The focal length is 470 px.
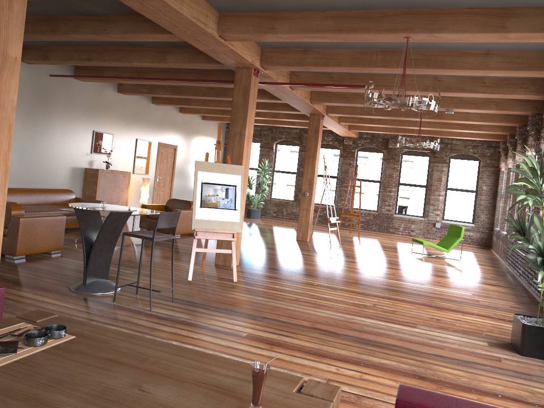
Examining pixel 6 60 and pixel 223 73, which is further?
pixel 223 73

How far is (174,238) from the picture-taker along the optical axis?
503cm

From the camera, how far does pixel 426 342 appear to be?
4602 millimetres

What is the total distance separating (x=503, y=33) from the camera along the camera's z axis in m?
4.71

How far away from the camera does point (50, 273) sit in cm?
570

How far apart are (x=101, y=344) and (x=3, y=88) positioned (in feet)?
6.61

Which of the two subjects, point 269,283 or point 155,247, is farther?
point 155,247

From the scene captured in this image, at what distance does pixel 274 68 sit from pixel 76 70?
5230 millimetres

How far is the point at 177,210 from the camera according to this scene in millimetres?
9818

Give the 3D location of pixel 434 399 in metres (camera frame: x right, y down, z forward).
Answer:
(0.67, 0.90, 1.94)

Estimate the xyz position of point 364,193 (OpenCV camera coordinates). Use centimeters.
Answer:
(313, 39, 1591)

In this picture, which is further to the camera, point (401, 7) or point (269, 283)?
point (269, 283)

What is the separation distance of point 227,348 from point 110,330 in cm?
161

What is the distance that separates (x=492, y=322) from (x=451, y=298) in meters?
1.07

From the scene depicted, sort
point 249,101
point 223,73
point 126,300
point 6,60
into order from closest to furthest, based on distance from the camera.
point 6,60 → point 126,300 → point 249,101 → point 223,73

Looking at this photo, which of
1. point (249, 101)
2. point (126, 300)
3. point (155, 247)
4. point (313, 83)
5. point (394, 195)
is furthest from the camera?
point (394, 195)

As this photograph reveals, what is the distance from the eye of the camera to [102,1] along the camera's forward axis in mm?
5854

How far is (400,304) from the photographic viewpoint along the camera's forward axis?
6064 millimetres

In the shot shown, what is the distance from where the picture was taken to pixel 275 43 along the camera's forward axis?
22.4 feet

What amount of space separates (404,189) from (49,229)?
1159 cm

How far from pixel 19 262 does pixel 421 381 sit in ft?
16.6

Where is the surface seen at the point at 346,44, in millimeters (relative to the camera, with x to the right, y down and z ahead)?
(1031, -1911, 6547)

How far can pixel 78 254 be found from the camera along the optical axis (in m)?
6.97
